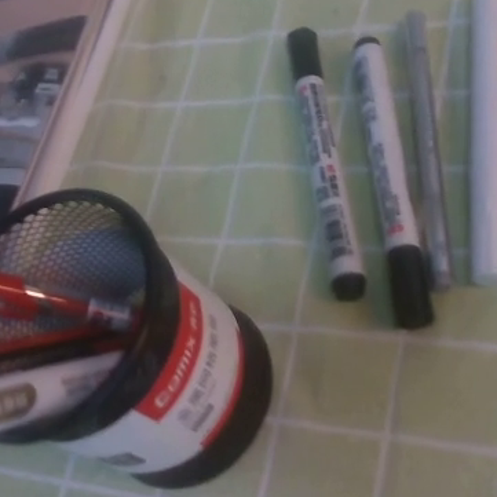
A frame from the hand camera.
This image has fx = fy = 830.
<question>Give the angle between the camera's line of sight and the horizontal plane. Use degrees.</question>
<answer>around 52°</answer>
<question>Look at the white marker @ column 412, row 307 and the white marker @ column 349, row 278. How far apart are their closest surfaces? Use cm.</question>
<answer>around 1.0cm</answer>
